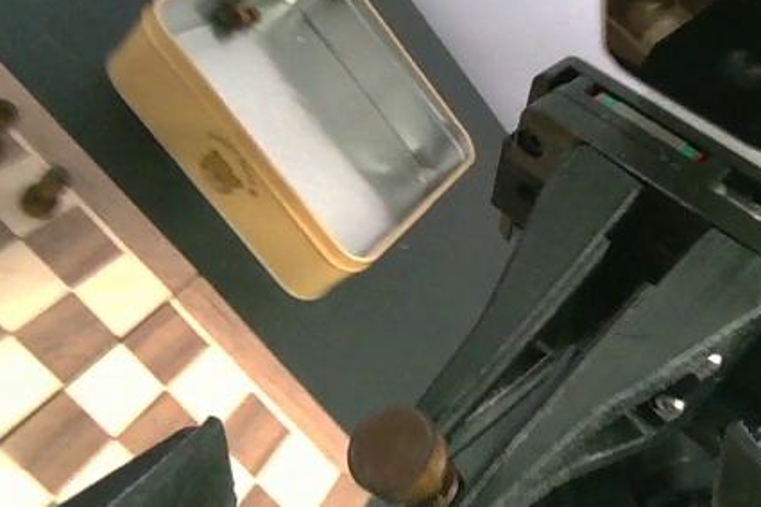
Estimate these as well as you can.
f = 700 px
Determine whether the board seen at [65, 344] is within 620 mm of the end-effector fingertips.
yes
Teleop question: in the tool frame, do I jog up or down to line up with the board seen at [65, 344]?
down
